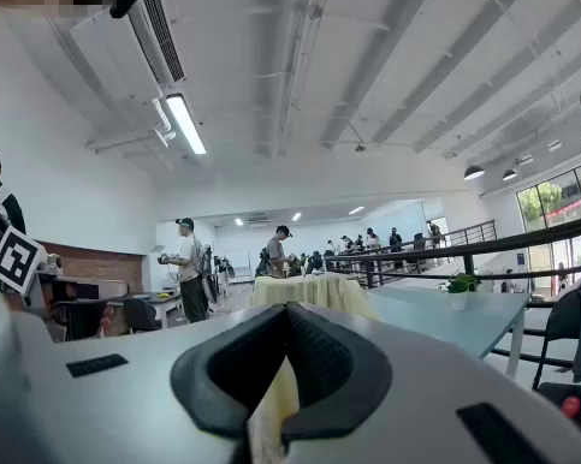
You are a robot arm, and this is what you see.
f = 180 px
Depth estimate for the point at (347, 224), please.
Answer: Along the camera's viewing axis, the point at (347, 224) is 613.9 centimetres out.
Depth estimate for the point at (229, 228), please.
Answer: Along the camera's viewing axis, the point at (229, 228) is 612.8 centimetres out.
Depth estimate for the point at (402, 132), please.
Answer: Along the camera's viewing axis, the point at (402, 132) is 375.3 centimetres out.
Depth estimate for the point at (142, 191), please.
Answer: Along the camera's viewing axis, the point at (142, 191) is 313.2 centimetres out.
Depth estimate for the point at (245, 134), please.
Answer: Along the camera's viewing axis, the point at (245, 134) is 307.6 centimetres out.
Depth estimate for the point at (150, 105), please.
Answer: Along the camera's viewing axis, the point at (150, 105) is 136.0 centimetres out.
